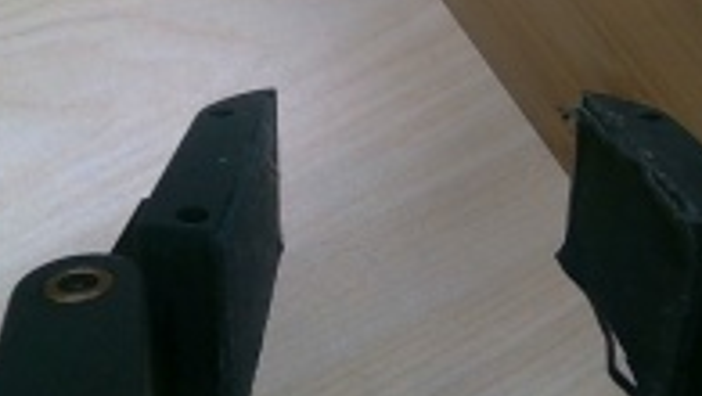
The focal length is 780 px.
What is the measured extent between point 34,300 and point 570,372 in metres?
0.12

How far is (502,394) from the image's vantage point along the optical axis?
15.3cm

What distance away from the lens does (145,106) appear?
16.8 cm

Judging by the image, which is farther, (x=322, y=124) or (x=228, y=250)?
(x=322, y=124)

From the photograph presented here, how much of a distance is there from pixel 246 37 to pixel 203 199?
10.7cm

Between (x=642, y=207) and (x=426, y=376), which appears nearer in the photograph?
(x=642, y=207)

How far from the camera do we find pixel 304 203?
0.537 ft

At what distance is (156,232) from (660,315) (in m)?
0.05

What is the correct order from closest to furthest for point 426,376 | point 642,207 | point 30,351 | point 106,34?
point 30,351
point 642,207
point 426,376
point 106,34

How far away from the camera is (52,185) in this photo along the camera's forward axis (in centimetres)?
15.9

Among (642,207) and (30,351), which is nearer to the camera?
(30,351)

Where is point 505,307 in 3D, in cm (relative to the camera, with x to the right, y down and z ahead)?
(3.1, 2.2, 16.0)

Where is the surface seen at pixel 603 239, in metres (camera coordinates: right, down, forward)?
(0.030, 0.005, 0.094)

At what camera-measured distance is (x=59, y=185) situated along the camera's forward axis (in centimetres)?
15.9

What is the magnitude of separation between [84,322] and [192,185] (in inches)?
0.77

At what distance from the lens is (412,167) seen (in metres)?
0.17

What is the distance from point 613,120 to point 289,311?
8.1 centimetres

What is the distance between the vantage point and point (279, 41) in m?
0.18

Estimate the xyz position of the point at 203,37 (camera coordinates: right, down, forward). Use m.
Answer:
(-0.034, -0.037, 0.177)

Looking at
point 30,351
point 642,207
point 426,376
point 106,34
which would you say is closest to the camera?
point 30,351

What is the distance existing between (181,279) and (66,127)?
10.2 centimetres

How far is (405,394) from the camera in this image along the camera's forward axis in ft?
0.49

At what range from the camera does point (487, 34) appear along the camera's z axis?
17.8 centimetres
